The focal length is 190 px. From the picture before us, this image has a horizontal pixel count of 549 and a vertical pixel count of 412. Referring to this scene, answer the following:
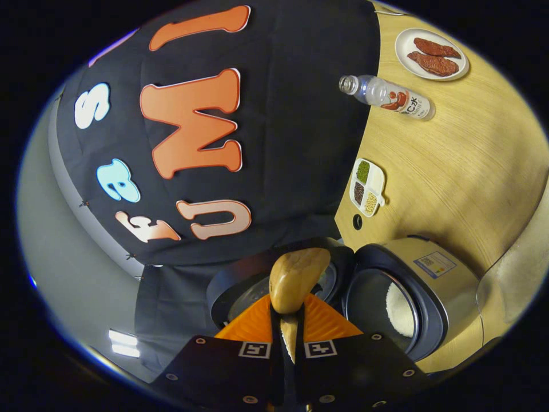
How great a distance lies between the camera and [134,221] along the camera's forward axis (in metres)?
0.672

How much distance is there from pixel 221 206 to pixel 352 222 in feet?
1.675

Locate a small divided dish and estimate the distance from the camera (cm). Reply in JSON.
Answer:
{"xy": [368, 186], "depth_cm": 49.3}

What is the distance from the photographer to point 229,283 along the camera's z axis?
0.178m

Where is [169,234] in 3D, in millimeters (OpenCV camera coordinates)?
(-502, 152, 761)

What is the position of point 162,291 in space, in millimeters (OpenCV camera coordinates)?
(-736, 613, 894)

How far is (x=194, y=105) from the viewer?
1.296 feet

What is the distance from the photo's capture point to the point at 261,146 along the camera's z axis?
523mm

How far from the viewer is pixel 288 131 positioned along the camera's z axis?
49.5 cm

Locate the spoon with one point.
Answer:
(298, 277)

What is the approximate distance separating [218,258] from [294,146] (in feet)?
2.532

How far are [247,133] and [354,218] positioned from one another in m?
0.502

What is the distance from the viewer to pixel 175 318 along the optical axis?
2.669ft

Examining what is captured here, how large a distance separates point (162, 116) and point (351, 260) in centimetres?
61.1

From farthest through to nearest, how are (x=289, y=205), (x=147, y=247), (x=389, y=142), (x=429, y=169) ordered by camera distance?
(x=147, y=247) > (x=289, y=205) > (x=389, y=142) > (x=429, y=169)

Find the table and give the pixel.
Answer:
[461,171]

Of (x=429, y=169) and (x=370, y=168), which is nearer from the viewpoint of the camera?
(x=429, y=169)

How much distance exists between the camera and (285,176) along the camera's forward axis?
2.012ft

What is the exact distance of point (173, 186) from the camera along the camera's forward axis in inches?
22.94

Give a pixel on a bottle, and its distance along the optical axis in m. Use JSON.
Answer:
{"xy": [386, 97], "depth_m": 0.193}

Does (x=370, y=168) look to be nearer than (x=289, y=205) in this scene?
Yes
